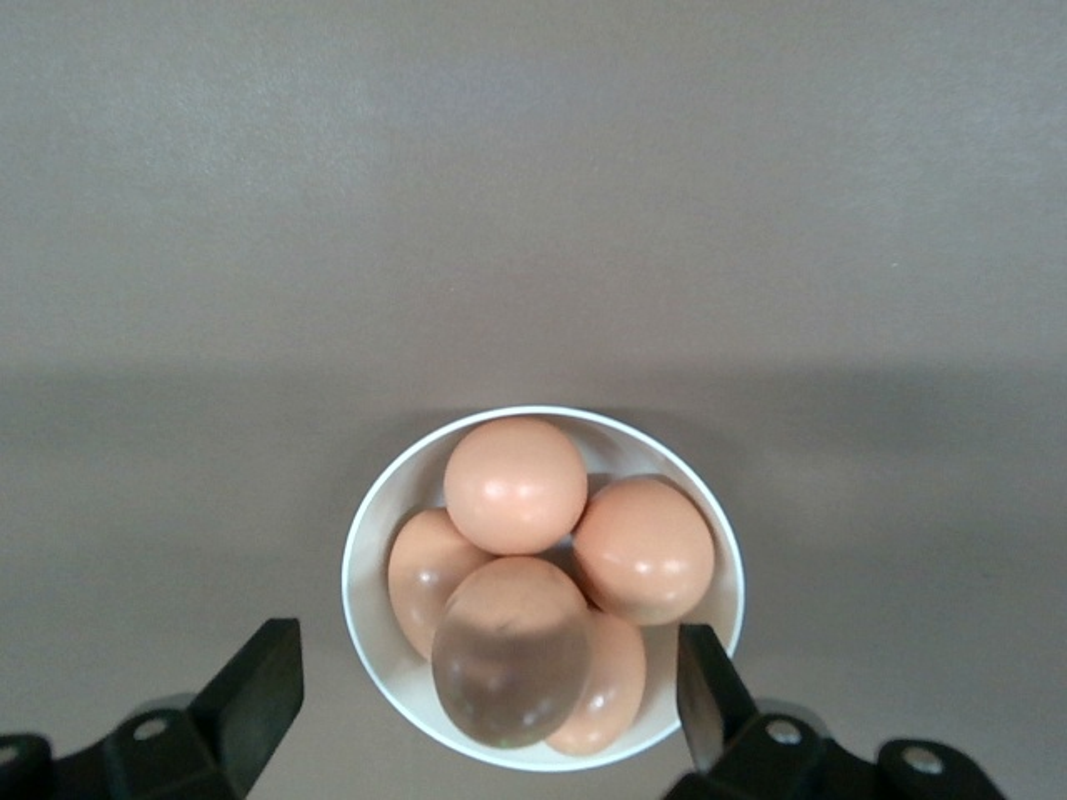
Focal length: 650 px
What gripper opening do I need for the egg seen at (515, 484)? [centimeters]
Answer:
4.1
